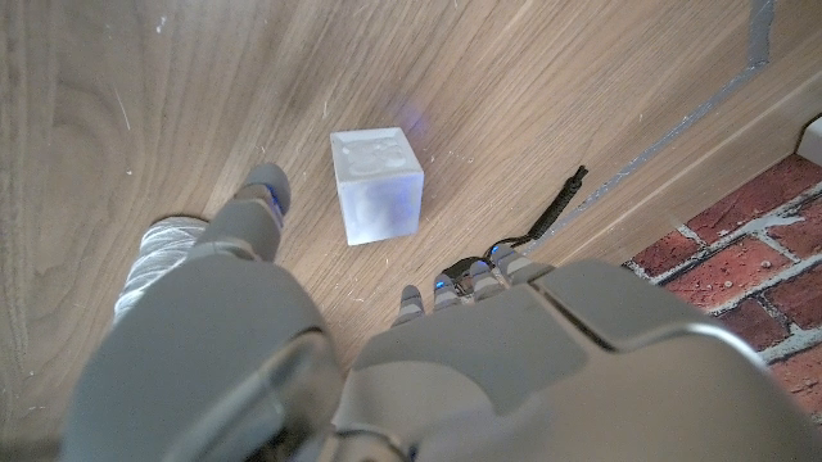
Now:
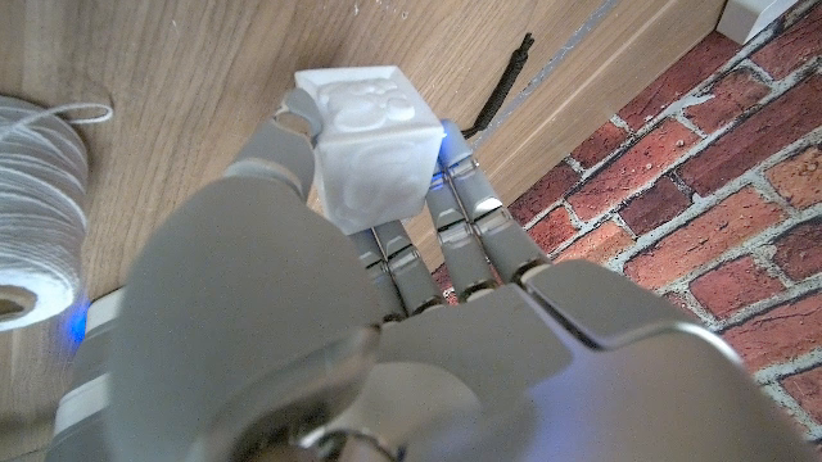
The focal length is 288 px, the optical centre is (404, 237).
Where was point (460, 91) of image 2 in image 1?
[516, 208]
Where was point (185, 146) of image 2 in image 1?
[287, 247]
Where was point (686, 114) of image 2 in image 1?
[770, 234]
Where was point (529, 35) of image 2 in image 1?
[583, 167]
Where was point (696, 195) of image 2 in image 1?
[795, 326]
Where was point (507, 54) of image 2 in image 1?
[561, 181]
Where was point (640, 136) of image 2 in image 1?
[714, 250]
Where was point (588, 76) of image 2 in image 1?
[648, 194]
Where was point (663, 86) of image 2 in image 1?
[738, 202]
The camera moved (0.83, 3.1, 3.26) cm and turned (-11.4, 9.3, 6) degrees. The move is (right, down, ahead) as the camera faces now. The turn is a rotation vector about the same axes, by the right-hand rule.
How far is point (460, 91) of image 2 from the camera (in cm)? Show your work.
Match in image 1: (516, 208)
Lens distortion: small, but non-square pixels can throw off triangulation
Estimated depth ≈ 28.6 cm
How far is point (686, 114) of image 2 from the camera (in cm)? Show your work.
Match in image 1: (770, 234)
Lens distortion: small, but non-square pixels can throw off triangulation
Estimated depth ≈ 45.1 cm
